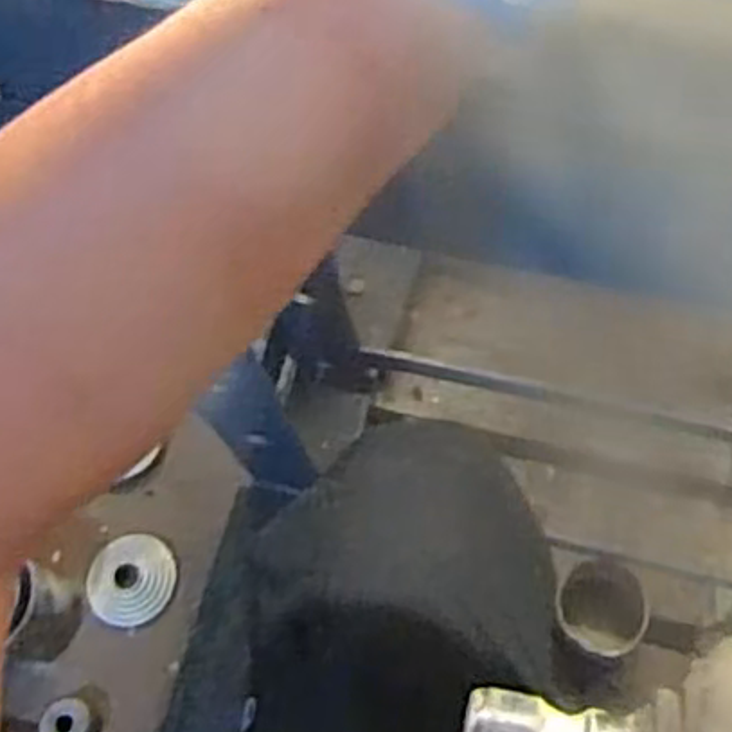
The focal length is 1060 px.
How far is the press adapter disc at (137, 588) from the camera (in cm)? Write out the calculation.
Opposite edges: (132, 533), (131, 632)
Physical span ≈ 8.7 cm
Span in the image = sqrt((132 - 131)^2 + (632 - 533)^2) = 99 px
Distance from the camera = focal length * physical span / span in the image = 1060 * 8.7 / 99 = 93.2 cm
